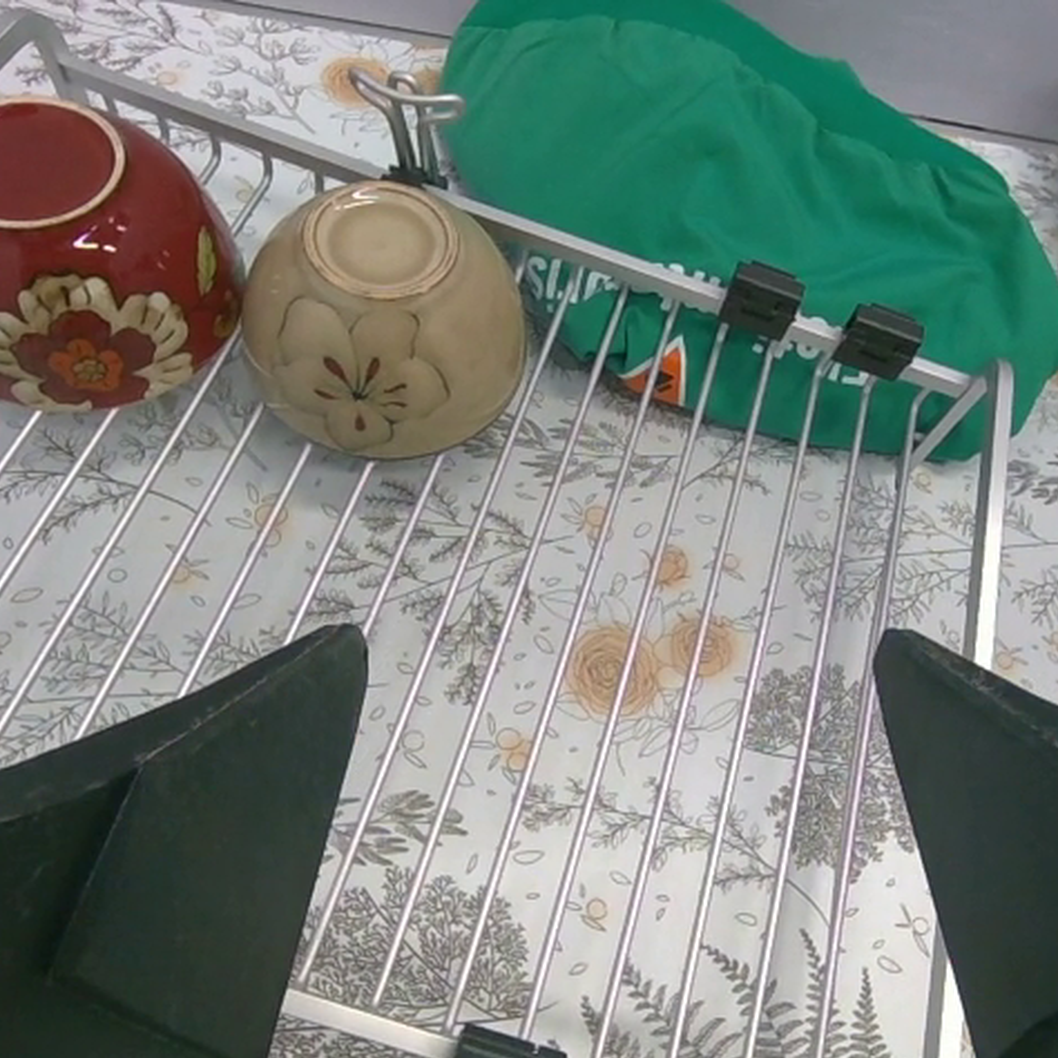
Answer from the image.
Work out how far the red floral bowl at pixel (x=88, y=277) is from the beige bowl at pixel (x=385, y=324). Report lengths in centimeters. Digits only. 10
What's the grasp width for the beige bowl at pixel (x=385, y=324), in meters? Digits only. 0.10
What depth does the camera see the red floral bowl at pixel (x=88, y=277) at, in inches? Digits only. 11
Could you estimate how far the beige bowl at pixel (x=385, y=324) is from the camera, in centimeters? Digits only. 30
